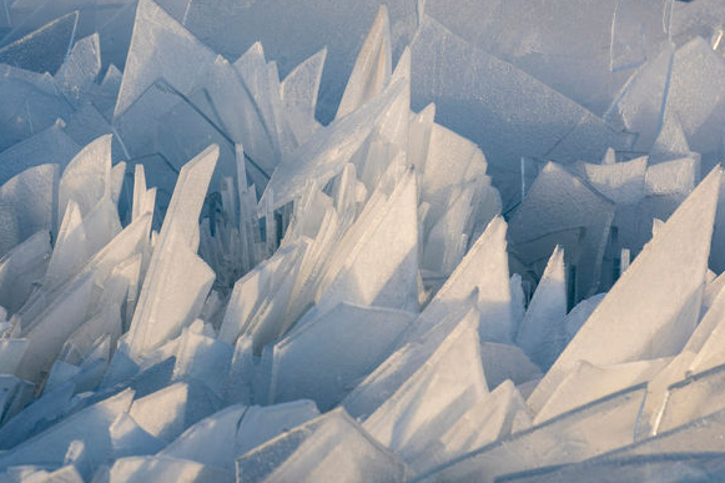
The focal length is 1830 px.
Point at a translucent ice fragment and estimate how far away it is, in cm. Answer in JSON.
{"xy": [649, 295], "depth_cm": 272.9}
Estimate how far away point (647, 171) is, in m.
3.195
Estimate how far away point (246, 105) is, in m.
3.248
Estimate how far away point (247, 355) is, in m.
2.700
